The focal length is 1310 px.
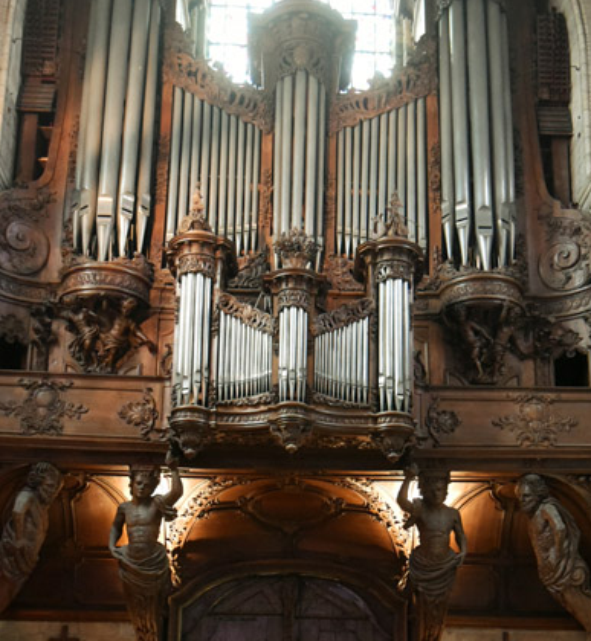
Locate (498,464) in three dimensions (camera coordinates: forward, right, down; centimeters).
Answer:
(1515, 236, 168)

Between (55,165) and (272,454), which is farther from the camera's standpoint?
(55,165)

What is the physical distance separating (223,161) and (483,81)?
372 centimetres

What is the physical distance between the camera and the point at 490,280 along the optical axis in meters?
16.3

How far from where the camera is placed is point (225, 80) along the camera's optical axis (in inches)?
721

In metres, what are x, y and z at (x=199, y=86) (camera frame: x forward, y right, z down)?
(18.26, -1.34, -3.27)

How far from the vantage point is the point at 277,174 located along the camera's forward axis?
1741 cm

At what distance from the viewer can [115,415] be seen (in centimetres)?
1522

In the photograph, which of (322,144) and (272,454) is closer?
(272,454)

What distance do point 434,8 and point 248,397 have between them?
7.87 m

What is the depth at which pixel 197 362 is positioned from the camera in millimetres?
14327

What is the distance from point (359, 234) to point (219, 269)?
2.91 meters

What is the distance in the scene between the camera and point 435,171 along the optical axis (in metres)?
17.7

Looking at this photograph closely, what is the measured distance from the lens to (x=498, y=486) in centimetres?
1578

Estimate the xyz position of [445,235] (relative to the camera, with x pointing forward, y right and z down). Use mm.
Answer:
(17000, 1952, -1106)

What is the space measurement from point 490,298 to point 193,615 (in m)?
5.92

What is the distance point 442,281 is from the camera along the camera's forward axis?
1662cm

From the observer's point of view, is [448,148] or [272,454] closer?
[272,454]

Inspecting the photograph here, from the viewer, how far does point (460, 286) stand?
53.7 feet

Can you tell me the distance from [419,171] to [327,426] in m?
4.93

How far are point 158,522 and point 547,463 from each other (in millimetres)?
4531
